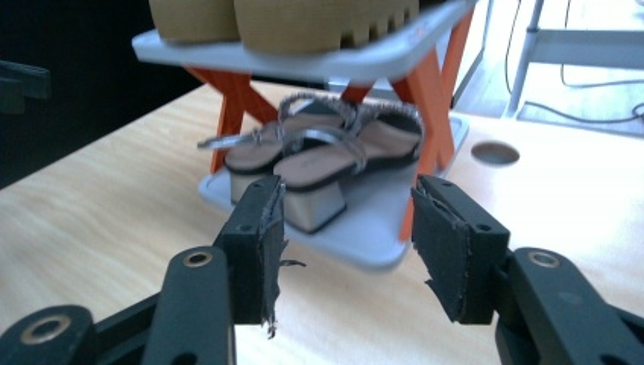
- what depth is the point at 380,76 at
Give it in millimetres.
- 168 mm
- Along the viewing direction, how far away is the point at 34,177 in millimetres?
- 464 mm
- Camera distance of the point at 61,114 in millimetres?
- 1069 mm
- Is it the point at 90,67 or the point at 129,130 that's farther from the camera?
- the point at 90,67
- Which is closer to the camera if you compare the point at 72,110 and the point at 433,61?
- the point at 433,61
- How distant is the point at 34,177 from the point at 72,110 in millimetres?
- 787 mm
